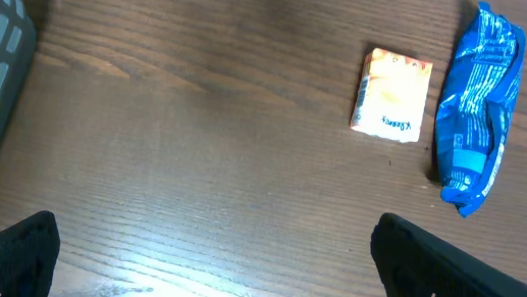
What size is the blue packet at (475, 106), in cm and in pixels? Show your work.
Actual size: about 17.5 cm
Edges: (453, 203), (497, 16)
Size in pixels = sqrt((497 - 453)^2 + (203 - 16)^2) = 192 px
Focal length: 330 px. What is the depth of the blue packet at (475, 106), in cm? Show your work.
Distance from the camera = focal length * actual size / size in pixels = 330 * 17.5 / 192 = 30.1 cm
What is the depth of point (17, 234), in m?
0.081
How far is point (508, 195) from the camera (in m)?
0.308
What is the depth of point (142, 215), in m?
0.306
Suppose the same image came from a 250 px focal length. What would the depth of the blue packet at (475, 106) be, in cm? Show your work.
Distance from the camera = focal length * actual size / size in pixels = 250 * 17.5 / 192 = 22.8 cm
